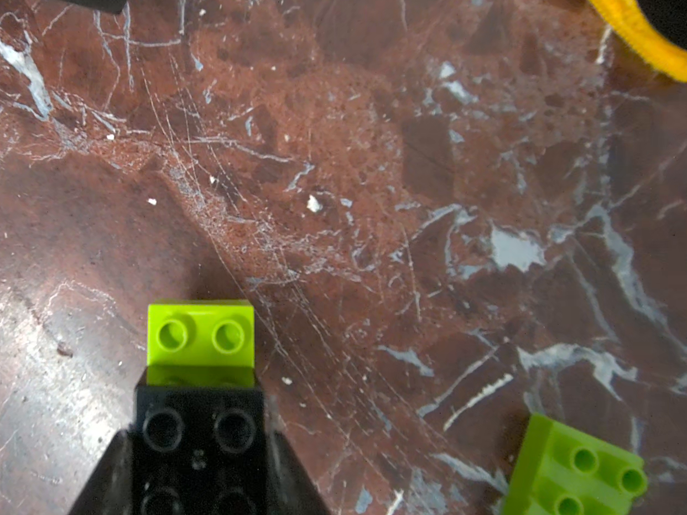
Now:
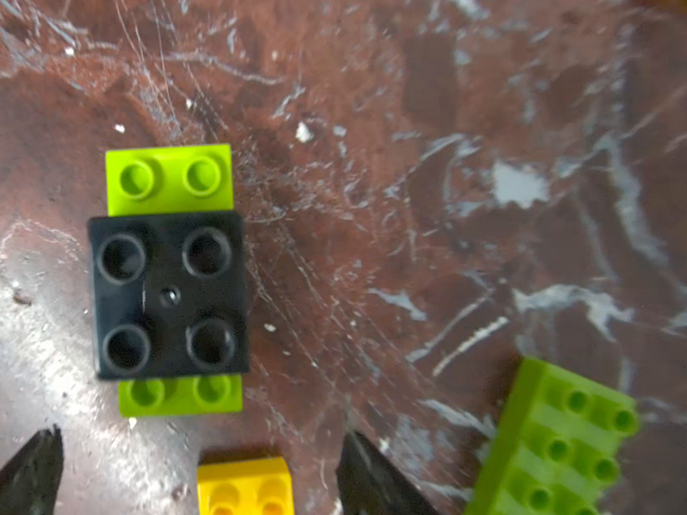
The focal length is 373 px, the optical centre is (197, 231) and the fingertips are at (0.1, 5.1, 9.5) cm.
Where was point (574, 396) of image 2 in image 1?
[580, 454]
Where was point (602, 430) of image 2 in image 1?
[612, 488]
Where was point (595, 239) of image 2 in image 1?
[593, 300]
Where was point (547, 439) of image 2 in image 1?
[556, 496]
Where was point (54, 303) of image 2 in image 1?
[92, 355]
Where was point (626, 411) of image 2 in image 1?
[634, 471]
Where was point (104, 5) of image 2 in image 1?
[140, 99]
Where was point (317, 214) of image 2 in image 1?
[328, 276]
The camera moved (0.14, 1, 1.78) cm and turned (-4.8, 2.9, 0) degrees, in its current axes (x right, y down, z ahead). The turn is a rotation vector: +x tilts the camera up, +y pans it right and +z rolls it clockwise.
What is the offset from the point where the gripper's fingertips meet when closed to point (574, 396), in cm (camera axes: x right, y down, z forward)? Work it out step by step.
Match in image 1: (580, 454)
Lens distortion: small
Corrected for the turn = (580, 454) rotated by (4.8, -2.9, 0) degrees = (528, 404)
Disparity in x = 528 - 574 = -46 px
Pixels from centre = 528 - 197 = 331 px
Depth = (focal length × move right - pixels from centre × move ahead) / disparity = (373 × 0.14 - 331 × 1.78) / (-46) = (52.22 - 589.18) / (-46) = -536.96 / (-46) = 11.7 cm
Right of the camera ≈ 11.9 cm
Down from the camera ≈ 4.8 cm
Offset = (right, down, depth) - fingertips = (11.9, 4.8, 11.7) - (0.1, 5.1, 9.5) = (11.8, -0.3, 2.2) cm
Would closing now pinch that exact spot? no
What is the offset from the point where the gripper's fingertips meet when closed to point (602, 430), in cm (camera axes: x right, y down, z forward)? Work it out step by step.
Match in image 1: (612, 488)
Lens distortion: small
Corrected for the turn = (612, 488) rotated by (4.8, -2.9, 0) degrees = (553, 433)
Disparity in x = 553 - 602 = -49 px
Pixels from centre = 553 - 197 = 356 px
Depth = (focal length × move right - pixels from centre × move ahead) / disparity = (373 × 0.14 - 356 × 1.78) / (-49) = (52.22 - 633.68) / (-49) = -581.46 / (-49) = 11.9 cm
Right of the camera ≈ 13.0 cm
Down from the camera ≈ 5.9 cm
Offset = (right, down, depth) - fingertips = (13.0, 5.9, 11.9) - (0.1, 5.1, 9.5) = (12.9, 0.8, 2.4) cm
Would closing now pinch that exact spot? no
